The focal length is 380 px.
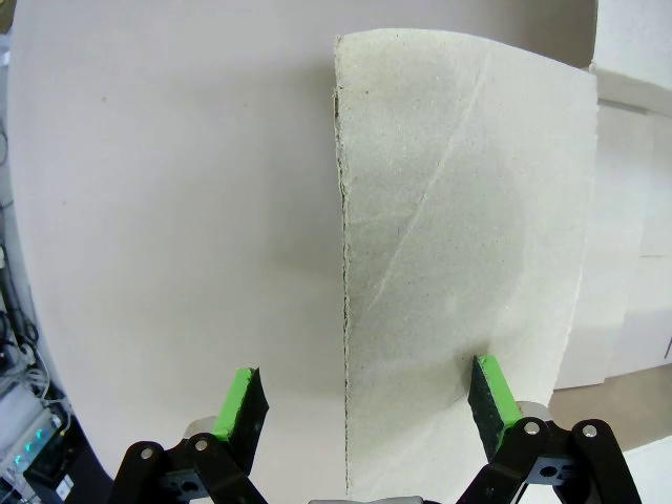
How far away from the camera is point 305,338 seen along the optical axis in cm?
29.2

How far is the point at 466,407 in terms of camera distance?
142mm

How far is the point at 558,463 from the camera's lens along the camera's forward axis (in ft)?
0.261

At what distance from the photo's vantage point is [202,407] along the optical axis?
32.5 cm

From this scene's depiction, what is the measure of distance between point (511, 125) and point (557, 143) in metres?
0.023

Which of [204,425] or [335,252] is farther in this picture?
[335,252]

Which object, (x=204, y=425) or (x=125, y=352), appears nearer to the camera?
(x=204, y=425)

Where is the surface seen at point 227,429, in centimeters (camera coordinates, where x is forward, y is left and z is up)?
(10.5, 3.3, -5.2)

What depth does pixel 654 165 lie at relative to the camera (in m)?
0.227

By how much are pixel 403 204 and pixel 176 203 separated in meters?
0.204

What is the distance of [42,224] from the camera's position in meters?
0.274

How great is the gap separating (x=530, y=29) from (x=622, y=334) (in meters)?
0.271

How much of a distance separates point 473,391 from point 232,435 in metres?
0.088

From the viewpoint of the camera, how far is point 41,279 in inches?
11.56

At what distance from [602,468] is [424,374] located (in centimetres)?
7.5

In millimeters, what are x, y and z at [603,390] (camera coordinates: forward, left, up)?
(277, -248, -123)

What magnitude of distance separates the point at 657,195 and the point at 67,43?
0.507 meters

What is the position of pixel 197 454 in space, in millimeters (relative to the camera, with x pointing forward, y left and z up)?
(90, 38, -54)

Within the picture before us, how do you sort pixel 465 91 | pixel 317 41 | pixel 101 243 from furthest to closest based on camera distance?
pixel 101 243
pixel 317 41
pixel 465 91

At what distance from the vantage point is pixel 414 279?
0.398ft

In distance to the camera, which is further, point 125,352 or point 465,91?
point 125,352

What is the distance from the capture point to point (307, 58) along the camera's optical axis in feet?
0.740

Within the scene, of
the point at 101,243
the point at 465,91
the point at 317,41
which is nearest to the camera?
the point at 465,91
